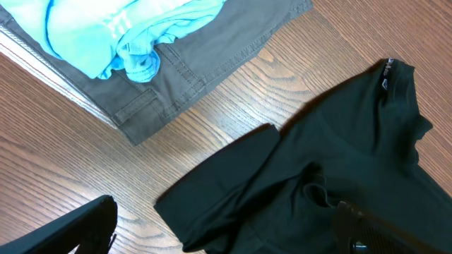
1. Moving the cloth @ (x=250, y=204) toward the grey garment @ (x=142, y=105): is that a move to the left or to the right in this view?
left
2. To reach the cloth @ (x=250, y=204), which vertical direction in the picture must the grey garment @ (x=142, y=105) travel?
down
